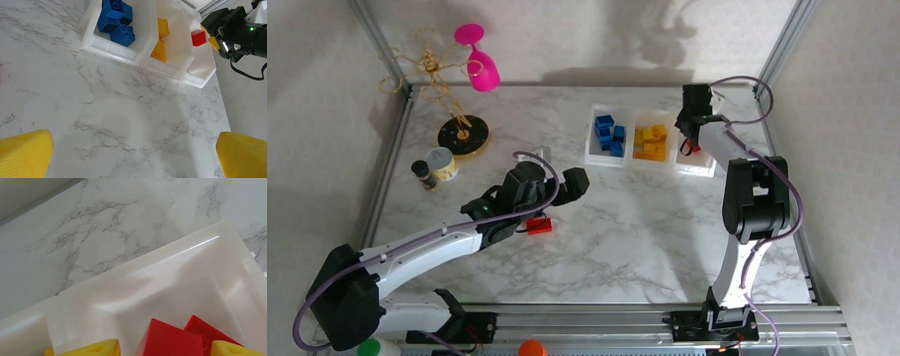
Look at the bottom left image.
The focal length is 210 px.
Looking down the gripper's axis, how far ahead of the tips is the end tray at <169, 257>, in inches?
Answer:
about 1.9in
